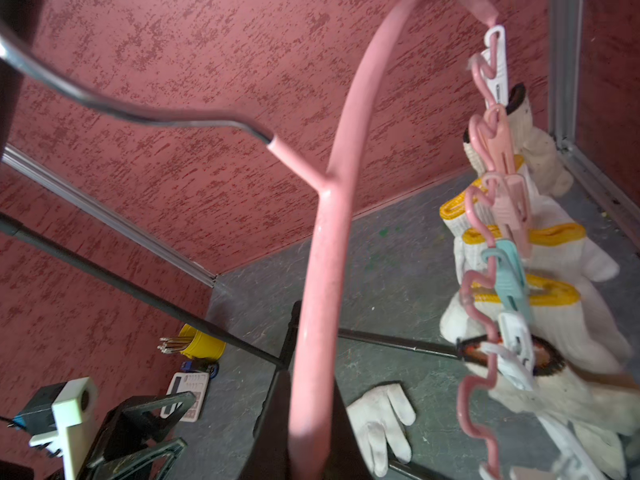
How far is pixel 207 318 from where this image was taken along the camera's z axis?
0.988 meters

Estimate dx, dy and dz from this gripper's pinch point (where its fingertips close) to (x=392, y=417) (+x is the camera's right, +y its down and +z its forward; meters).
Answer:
(0.134, 0.252, 0.405)

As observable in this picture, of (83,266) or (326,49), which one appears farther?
(326,49)

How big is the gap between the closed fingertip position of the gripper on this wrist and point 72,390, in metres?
0.302

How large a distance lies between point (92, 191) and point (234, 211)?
1.416 feet

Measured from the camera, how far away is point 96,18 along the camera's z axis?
0.471 meters

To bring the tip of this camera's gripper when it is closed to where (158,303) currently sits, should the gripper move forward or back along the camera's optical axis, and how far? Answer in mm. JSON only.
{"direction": "forward", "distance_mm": 348}

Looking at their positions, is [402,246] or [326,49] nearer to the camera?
[326,49]

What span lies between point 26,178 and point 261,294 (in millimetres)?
728

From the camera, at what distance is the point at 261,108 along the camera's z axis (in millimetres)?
601

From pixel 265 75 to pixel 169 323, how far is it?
2.724ft

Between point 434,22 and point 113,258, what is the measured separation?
1038mm

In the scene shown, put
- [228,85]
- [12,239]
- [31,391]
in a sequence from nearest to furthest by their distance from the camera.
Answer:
[228,85] → [31,391] → [12,239]

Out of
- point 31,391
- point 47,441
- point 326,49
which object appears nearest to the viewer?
point 47,441

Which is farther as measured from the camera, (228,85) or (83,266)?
(228,85)

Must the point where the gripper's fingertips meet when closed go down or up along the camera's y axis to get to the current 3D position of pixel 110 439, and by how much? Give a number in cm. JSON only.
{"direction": "down", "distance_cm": 15.2}

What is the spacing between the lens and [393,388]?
524mm

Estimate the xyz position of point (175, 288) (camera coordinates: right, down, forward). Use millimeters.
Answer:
(-553, 170, 1000)

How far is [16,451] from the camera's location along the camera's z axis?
0.561 m

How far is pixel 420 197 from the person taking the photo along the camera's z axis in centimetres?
74.9

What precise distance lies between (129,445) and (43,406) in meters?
0.103

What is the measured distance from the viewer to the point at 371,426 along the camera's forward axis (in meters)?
0.501

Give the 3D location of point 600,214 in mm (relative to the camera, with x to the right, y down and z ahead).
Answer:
(506, -44, 512)

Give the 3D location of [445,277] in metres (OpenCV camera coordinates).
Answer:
(0.270, 0.075, 0.601)

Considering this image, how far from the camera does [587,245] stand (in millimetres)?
154

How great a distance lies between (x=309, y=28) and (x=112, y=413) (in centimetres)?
63.6

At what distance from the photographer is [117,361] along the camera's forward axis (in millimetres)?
772
